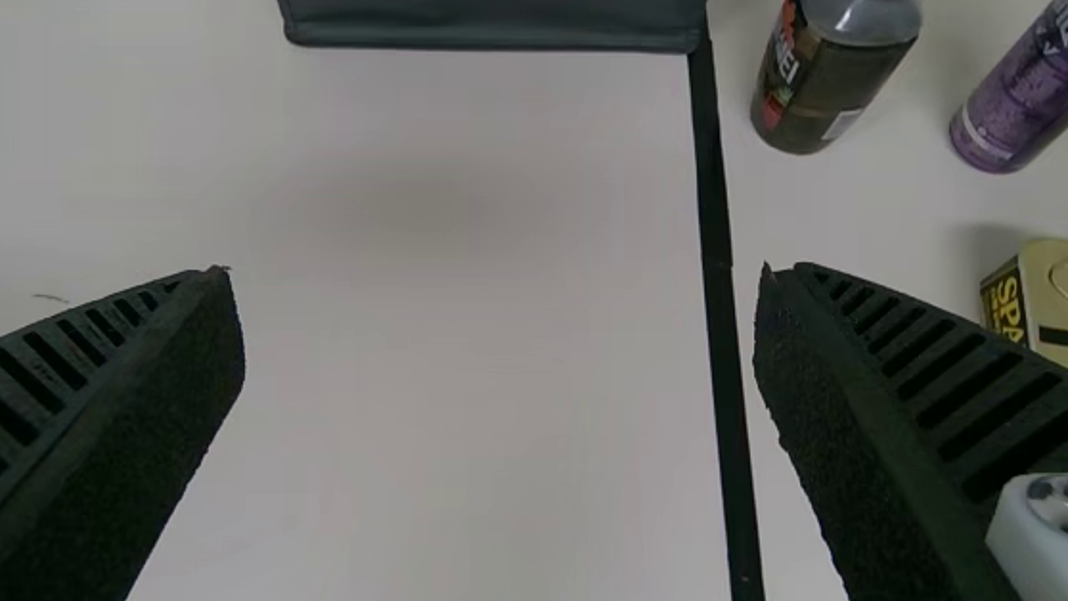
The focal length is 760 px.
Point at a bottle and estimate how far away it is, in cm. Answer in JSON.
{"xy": [833, 39], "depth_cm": 40.2}
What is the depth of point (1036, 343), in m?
0.410
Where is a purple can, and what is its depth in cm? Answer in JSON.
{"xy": [1063, 58], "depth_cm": 40.9}
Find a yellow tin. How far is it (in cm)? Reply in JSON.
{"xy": [1067, 311], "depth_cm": 41.5}
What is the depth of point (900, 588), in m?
0.070
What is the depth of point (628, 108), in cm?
52.4
